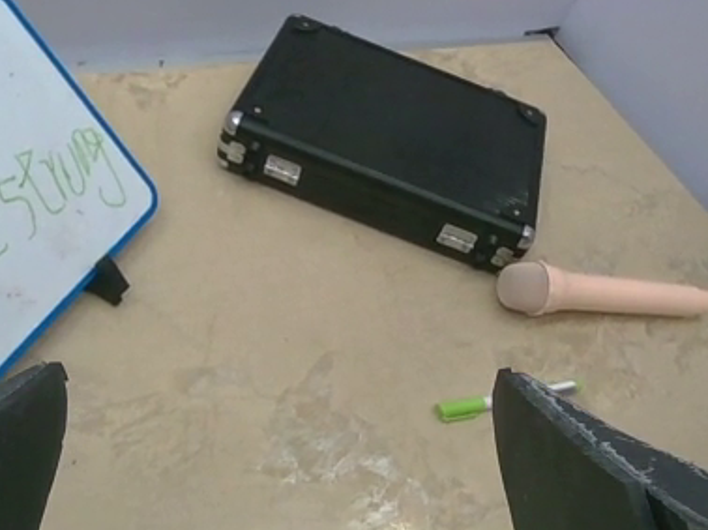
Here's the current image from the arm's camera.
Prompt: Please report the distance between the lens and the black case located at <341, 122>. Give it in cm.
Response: 67.7 cm

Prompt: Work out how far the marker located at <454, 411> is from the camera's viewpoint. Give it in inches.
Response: 22.9 in

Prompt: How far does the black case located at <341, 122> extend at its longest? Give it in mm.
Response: 289 mm

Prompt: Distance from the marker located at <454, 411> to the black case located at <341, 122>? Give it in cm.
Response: 27.9 cm

